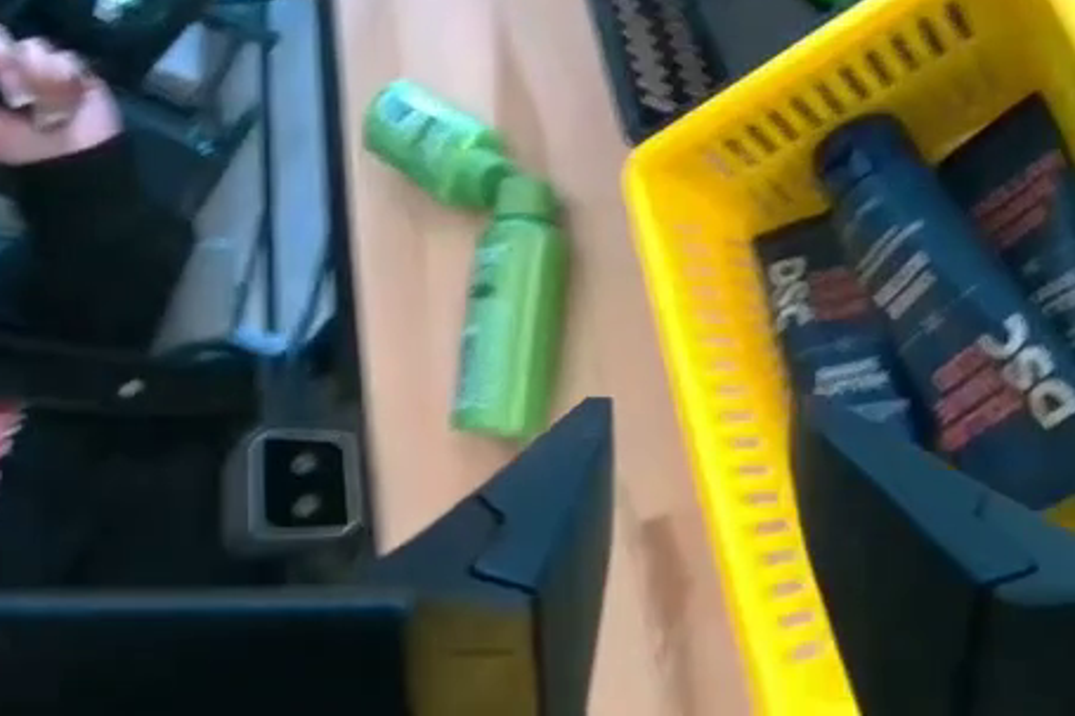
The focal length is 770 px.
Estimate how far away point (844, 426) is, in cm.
9.3
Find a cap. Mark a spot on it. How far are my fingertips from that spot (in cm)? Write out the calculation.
Where the fingertips would meet: pixel (716, 421), depth ~ 10.9 cm
Cap: pixel (523, 199), depth ~ 29.3 cm
Forward = object depth - fingertip depth = 29.3 - 10.9 = 18.4 cm
Right of the fingertips ~ -5.6 cm
Down from the fingertips ~ -5.3 cm
Straight-line distance = sqrt(forward**2 + right**2 + down**2) = sqrt(18.4**2 + (-5.6)**2 + (-5.3)**2) = 20.0 cm
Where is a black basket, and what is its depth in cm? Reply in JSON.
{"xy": [698, 10], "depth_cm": 28.2}
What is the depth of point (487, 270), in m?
0.289
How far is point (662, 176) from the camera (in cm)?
21.5
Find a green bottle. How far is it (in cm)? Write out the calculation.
Location: (513, 322)
Edge pixels: (498, 436), (531, 178)
Span in the image = sqrt((531 - 498)**2 + (436 - 178)**2) = 260 px
True span ~ 9.8 cm
Distance = focal length * true span / span in the image = 770 * 9.8 / 260 = 29.0 cm
